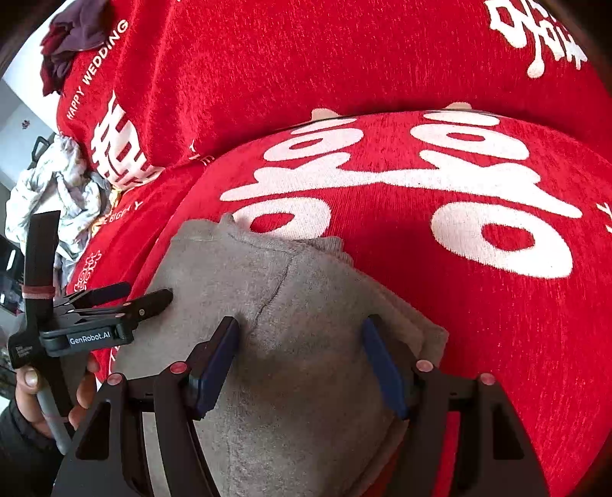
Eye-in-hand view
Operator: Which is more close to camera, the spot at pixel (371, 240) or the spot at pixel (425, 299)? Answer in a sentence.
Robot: The spot at pixel (425, 299) is closer.
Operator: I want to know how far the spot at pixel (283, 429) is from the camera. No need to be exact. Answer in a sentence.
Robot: It's roughly 9 cm from the lens.
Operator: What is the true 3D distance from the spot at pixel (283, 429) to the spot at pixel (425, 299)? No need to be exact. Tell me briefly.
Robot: About 10 cm.
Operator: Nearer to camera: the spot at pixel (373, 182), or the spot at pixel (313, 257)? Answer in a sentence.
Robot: The spot at pixel (313, 257) is the nearer one.
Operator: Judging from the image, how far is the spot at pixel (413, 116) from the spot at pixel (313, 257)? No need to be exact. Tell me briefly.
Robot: roughly 25 cm
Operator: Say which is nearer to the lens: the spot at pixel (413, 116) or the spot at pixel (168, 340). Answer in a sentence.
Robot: The spot at pixel (168, 340) sits closer.
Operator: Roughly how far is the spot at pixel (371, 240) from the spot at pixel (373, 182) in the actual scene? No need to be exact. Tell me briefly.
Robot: approx 6 cm
